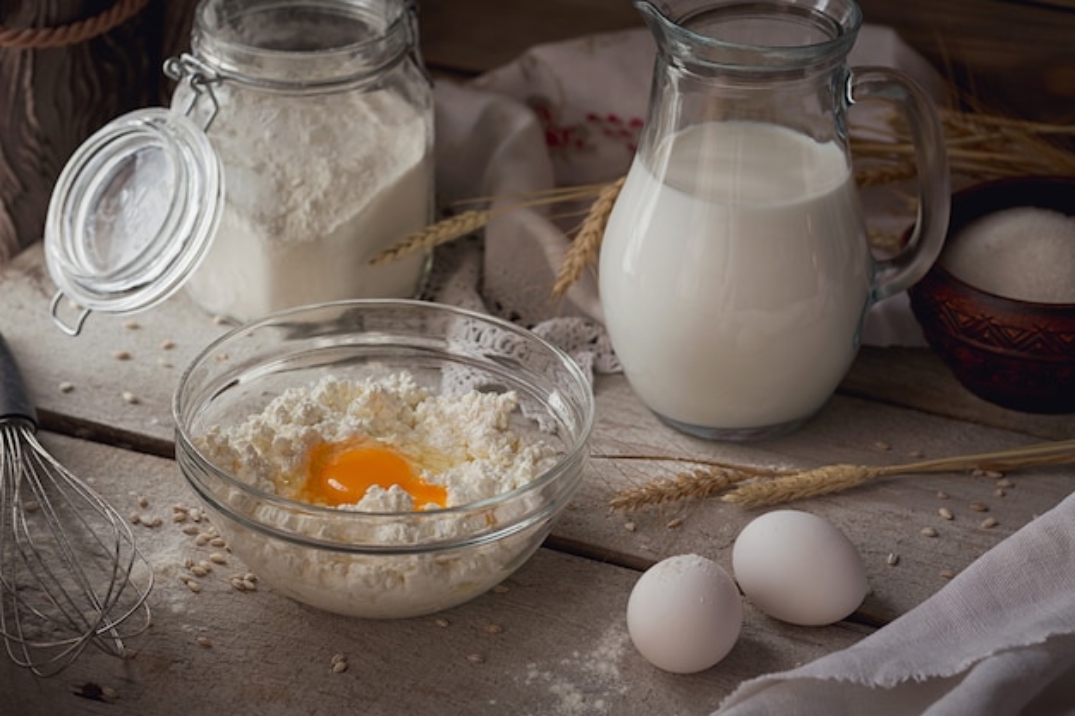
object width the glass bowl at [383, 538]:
162 millimetres
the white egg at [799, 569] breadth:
43 millimetres
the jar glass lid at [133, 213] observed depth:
1054 millimetres
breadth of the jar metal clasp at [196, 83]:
33 millimetres
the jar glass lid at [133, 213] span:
114 millimetres
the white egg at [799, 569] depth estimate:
885 millimetres
